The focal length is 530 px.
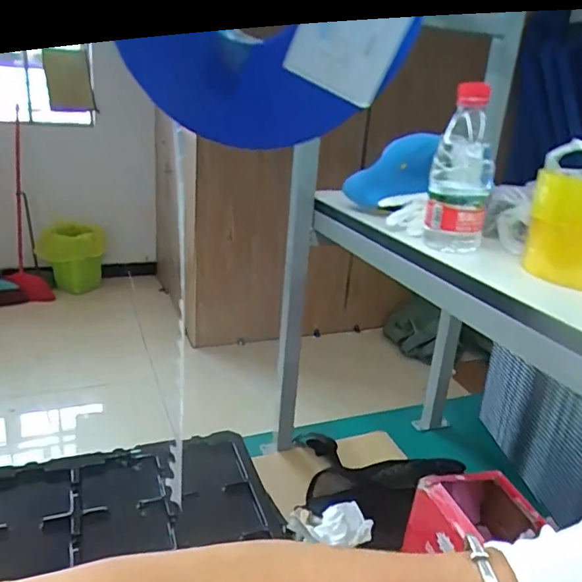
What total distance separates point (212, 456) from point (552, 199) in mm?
511

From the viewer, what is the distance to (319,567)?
0.920 ft

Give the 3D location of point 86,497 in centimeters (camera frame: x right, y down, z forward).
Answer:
(-26.7, 27.0, 69.1)

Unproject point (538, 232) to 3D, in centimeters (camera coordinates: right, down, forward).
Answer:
(23.5, -5.6, 50.2)

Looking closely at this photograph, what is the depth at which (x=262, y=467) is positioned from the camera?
973 millimetres

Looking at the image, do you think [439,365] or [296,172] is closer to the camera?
[296,172]

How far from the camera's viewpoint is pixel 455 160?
0.52 metres

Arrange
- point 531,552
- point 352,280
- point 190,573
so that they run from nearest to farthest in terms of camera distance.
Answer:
point 190,573, point 531,552, point 352,280

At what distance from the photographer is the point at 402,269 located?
30.92 inches

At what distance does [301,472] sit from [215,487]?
0.35m

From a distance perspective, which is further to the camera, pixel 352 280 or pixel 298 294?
pixel 352 280

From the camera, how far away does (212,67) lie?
0.28 meters

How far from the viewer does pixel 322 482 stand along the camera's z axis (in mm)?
850

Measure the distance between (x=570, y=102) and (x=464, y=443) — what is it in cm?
66.2

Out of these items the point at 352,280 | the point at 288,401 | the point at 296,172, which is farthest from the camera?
the point at 352,280

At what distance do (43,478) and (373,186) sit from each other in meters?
0.56

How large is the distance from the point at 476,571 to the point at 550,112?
2.505ft

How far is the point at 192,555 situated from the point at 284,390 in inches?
26.56

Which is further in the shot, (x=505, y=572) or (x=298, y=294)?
(x=298, y=294)

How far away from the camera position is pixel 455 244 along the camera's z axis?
1.844 ft

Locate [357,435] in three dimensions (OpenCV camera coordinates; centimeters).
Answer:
(13.2, 28.5, 104.3)

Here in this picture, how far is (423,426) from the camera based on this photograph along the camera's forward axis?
3.521ft

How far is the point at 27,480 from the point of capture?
65.0cm
